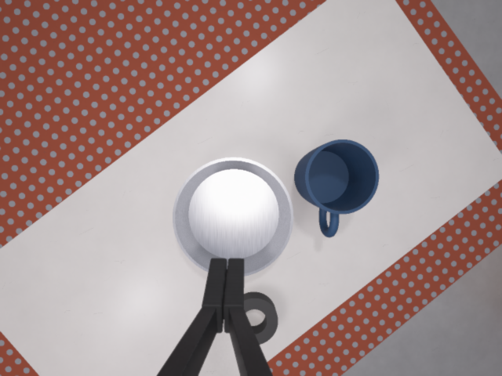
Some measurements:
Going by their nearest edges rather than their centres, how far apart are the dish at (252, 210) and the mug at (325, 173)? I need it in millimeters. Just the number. 15
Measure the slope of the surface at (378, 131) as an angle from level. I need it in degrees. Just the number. 0
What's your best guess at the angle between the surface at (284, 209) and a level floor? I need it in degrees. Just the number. 70
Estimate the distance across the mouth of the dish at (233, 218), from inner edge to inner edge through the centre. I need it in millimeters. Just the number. 135
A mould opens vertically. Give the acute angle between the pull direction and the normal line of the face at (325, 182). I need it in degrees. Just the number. 0
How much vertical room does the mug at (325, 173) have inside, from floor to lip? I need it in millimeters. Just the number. 63
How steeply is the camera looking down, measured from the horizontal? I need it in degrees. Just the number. 87
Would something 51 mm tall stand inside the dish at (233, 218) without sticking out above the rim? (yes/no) no
